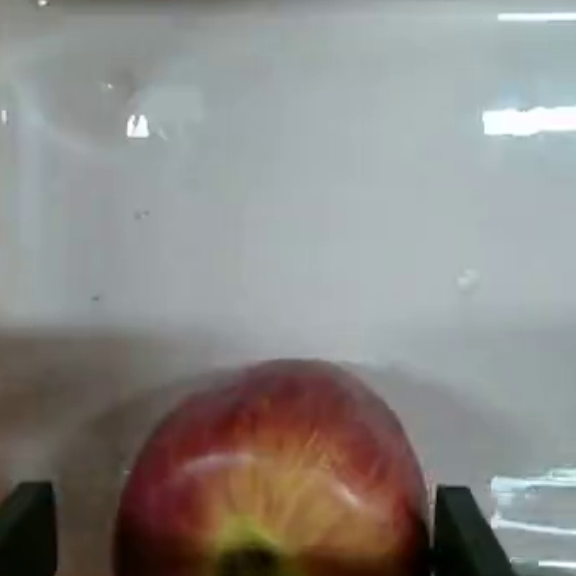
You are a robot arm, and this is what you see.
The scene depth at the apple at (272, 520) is 130 mm.
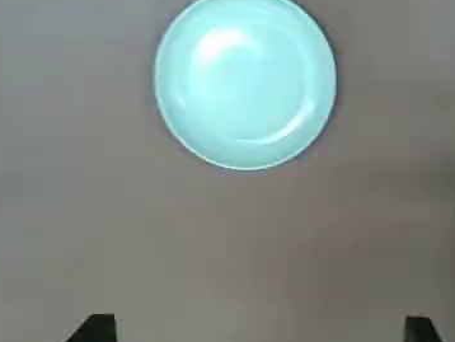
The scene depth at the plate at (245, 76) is 559 mm.
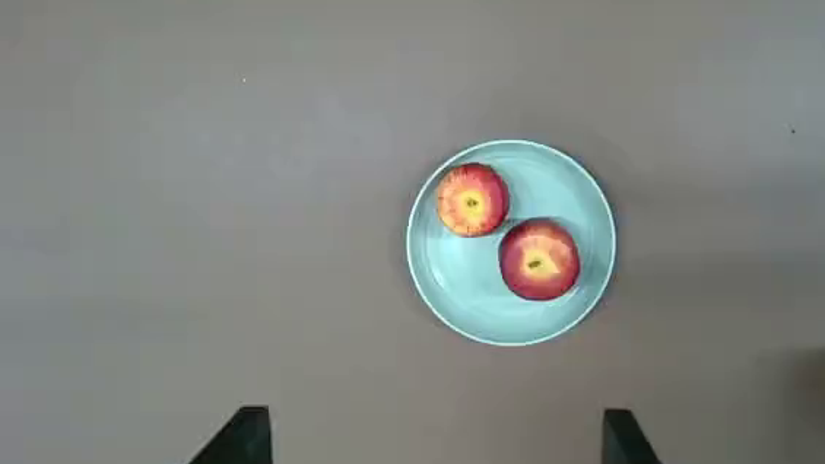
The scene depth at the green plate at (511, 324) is 560 mm.
